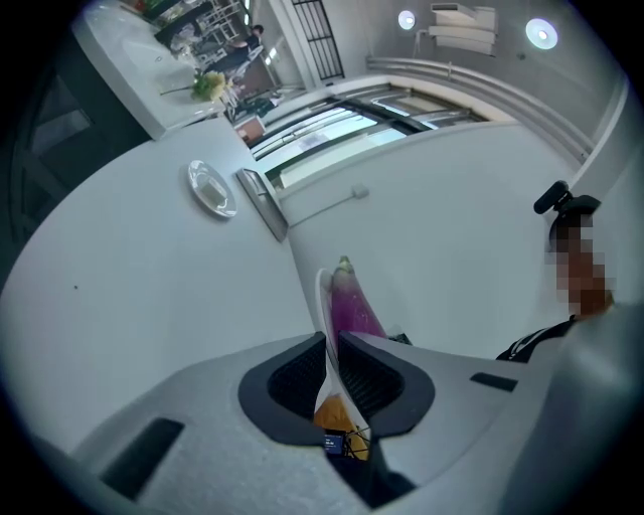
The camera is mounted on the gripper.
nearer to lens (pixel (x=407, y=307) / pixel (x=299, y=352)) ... Pixel (x=299, y=352)
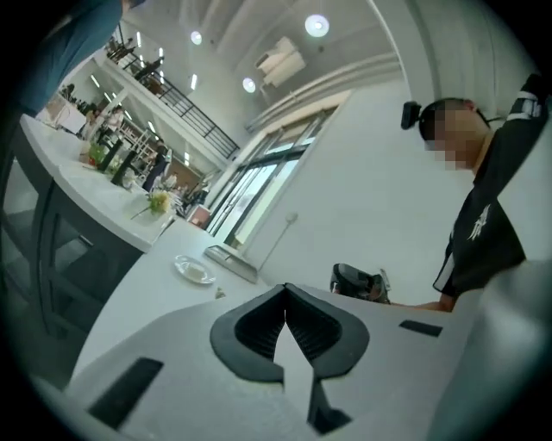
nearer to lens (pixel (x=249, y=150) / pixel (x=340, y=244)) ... Pixel (x=340, y=244)
